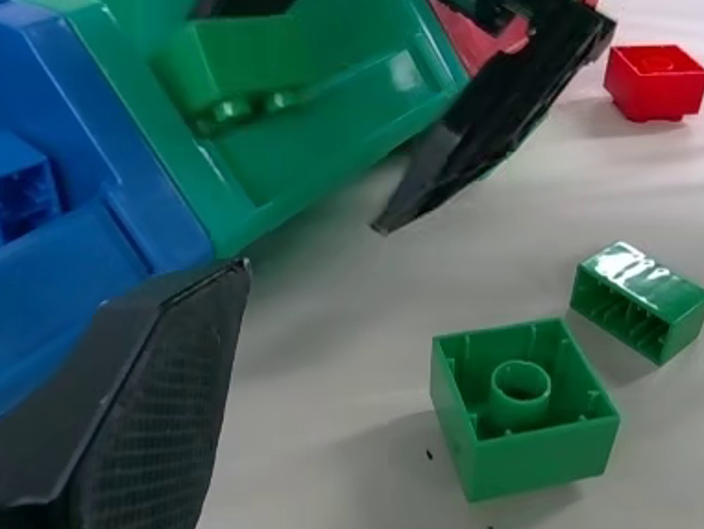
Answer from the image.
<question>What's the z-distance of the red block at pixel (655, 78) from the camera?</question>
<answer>Roughly 282 mm.</answer>
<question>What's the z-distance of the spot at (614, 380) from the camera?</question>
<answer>Roughly 183 mm.</answer>
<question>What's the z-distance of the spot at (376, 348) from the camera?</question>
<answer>Roughly 195 mm.</answer>
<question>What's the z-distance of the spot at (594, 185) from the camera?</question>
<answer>Roughly 255 mm.</answer>
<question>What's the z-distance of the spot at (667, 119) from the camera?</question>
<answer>Roughly 292 mm.</answer>
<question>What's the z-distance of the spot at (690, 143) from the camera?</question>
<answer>Roughly 277 mm.</answer>
